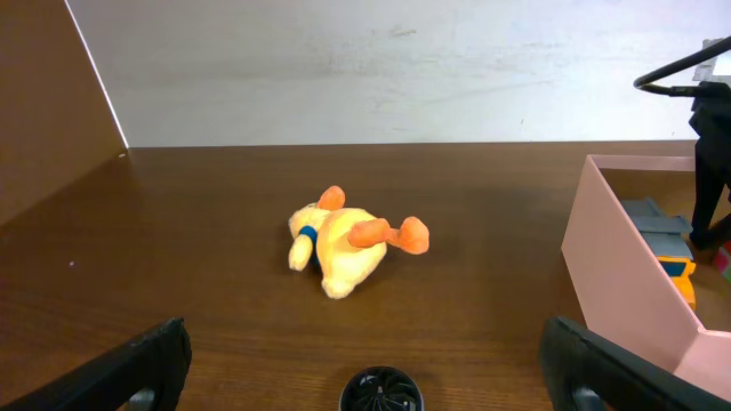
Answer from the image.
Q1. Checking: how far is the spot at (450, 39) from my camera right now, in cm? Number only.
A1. 52.4

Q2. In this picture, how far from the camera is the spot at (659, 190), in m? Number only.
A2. 0.311

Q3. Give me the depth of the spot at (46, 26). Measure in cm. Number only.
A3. 54.1

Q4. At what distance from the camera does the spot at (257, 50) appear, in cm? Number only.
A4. 56.6

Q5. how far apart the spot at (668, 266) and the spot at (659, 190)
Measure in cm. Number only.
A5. 8.5

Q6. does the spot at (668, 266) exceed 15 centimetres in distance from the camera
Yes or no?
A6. Yes

